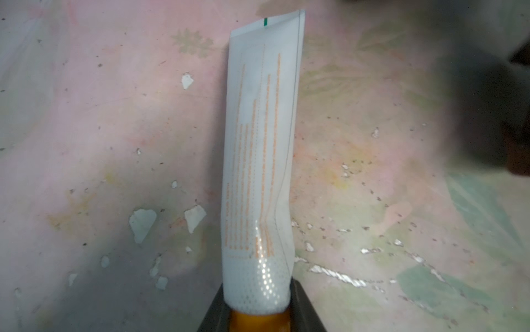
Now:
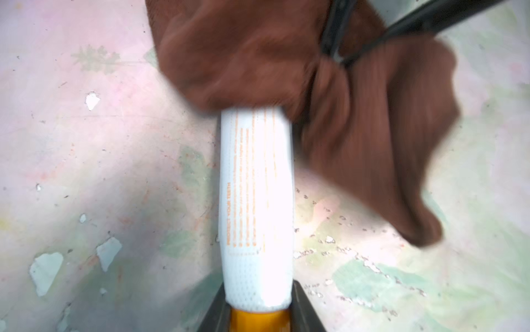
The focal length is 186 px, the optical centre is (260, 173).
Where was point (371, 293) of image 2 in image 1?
[434, 299]
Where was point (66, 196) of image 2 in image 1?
[161, 163]
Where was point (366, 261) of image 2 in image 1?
[432, 269]
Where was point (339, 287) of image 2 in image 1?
[403, 288]
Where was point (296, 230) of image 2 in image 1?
[366, 228]
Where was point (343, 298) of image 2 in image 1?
[405, 298]
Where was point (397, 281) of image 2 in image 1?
[461, 294]
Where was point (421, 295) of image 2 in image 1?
[486, 311]
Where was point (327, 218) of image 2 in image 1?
[398, 222]
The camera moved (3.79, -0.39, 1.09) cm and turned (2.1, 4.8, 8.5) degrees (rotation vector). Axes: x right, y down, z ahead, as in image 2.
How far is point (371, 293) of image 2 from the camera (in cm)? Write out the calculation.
Match in image 1: (434, 299)
Lens distortion: small, but non-square pixels can throw off triangulation
Depth ≈ 9.6 cm
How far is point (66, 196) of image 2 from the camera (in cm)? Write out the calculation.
Match in image 1: (161, 163)
Lens distortion: small
With the camera's turn undone = (161, 163) rotated by (-2.1, -4.8, -8.5) degrees = (140, 186)
Shift in x = 140 − 66 = 74 px
Pixels from centre = 140 − 260 = -120 px
Depth = (focal length × move right − pixels from centre × move ahead) ÷ shift = (186 × 3.79 − (-120) × 1.09) ÷ 74 = (704.94 − (-130.8)) ÷ 74 = 835.74 ÷ 74 = 11.3 cm
